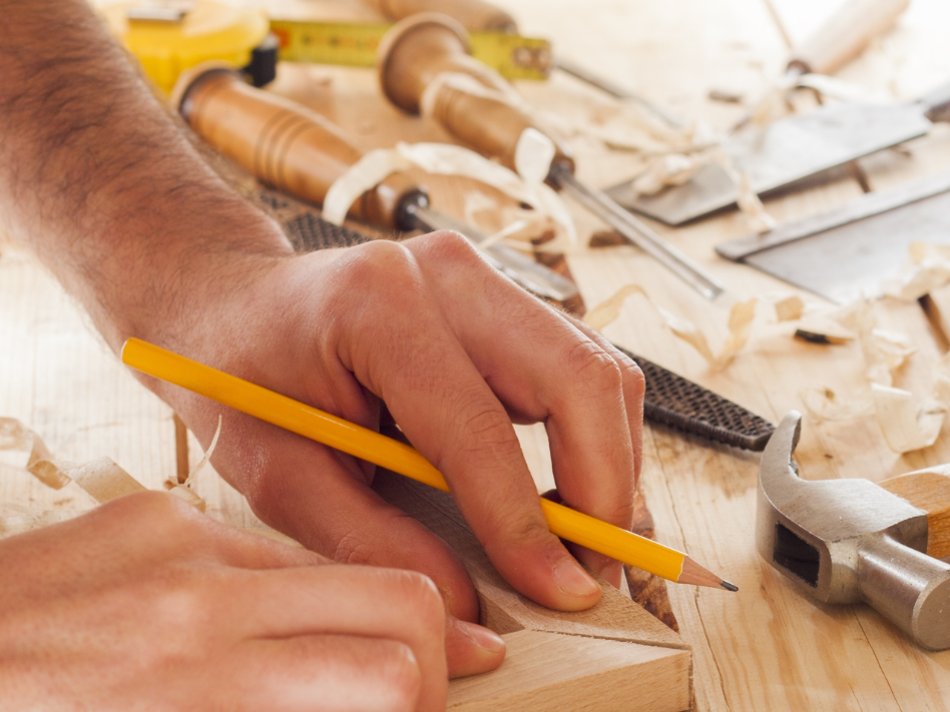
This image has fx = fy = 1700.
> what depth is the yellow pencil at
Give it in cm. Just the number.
45.1
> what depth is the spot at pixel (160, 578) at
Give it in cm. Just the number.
36.4
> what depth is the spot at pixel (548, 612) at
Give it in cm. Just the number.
43.0
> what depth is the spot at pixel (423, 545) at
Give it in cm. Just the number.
43.7
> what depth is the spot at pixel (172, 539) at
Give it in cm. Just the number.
37.3
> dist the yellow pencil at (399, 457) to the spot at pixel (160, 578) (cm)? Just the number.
10.2
